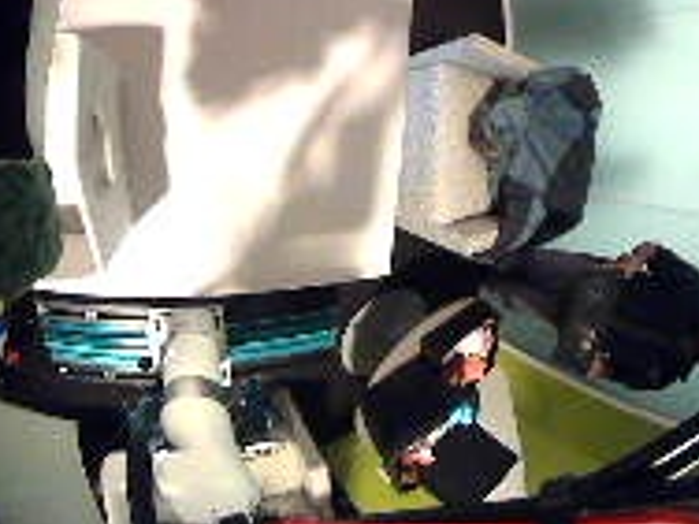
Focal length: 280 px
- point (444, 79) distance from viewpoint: 0.849 m
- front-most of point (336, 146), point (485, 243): point (336, 146)
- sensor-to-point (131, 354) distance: 0.444 m
